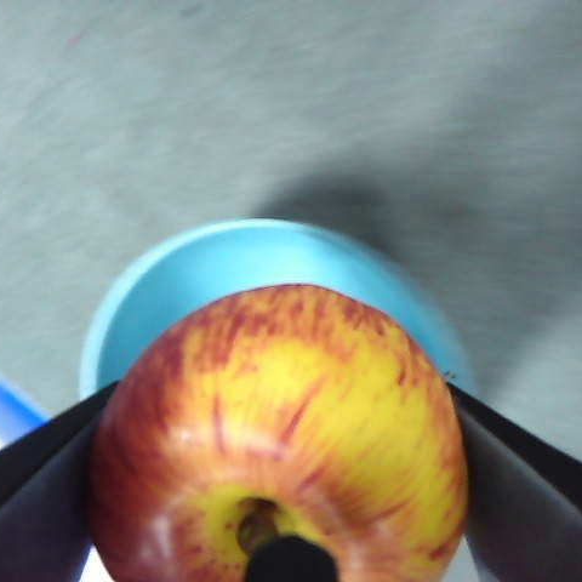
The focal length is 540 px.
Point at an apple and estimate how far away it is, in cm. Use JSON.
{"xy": [283, 412], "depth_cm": 8.2}
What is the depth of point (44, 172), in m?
0.229
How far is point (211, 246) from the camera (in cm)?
17.5
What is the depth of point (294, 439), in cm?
8.2
